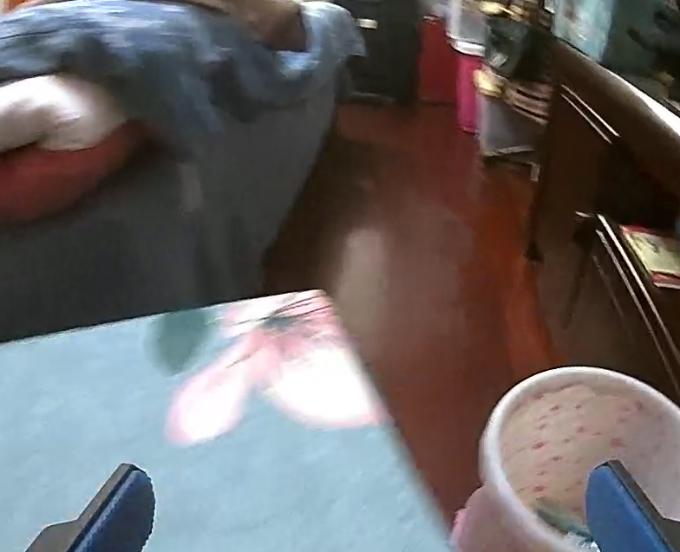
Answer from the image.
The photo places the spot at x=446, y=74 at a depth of 262 cm.
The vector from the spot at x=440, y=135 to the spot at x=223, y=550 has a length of 233 cm.
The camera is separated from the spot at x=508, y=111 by 194 cm.
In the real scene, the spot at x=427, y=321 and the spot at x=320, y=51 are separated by 83 cm, point to point.
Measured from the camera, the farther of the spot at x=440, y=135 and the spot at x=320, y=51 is the spot at x=440, y=135.
